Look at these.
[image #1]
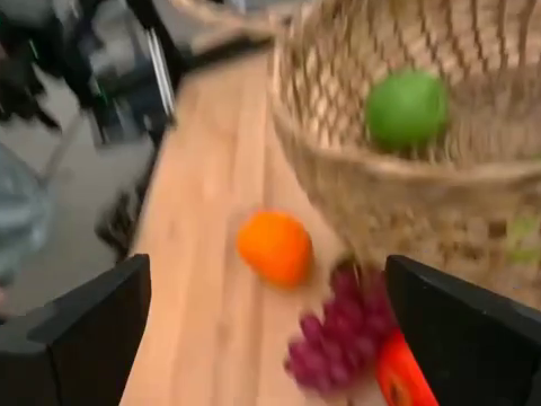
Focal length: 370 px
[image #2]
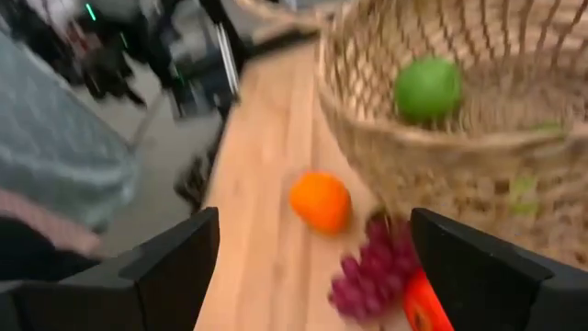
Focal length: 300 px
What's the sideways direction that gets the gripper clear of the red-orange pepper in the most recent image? left
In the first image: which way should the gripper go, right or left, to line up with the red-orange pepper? right
